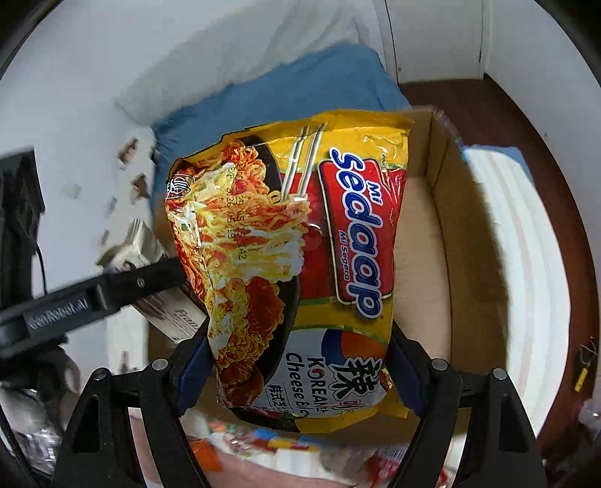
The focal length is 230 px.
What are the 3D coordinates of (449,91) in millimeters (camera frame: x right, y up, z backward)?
(1033, 1121, -1025)

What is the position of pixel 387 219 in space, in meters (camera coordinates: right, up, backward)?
(0.036, 0.015, -0.089)

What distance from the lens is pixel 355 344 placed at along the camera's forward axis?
3.62 inches

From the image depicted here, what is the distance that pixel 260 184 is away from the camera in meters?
0.091

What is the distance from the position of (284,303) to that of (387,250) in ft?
0.155

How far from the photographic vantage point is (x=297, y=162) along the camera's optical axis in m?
0.090

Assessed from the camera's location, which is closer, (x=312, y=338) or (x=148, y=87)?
(x=312, y=338)

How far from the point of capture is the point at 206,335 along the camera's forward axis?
0.099 meters

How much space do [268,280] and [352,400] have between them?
7.4 centimetres

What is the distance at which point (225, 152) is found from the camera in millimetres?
96

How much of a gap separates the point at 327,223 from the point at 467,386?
8.9 centimetres

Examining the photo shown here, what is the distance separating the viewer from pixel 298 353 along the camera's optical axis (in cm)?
9.4

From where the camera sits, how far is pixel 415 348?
0.087 metres

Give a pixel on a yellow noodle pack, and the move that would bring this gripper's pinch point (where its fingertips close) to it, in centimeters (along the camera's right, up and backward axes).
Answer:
(301, 263), offset (0.0, 3.3, 3.9)

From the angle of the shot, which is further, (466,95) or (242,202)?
(466,95)

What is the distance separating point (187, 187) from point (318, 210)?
63 millimetres

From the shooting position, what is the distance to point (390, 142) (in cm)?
8.9

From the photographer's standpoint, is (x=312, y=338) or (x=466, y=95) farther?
(x=466, y=95)
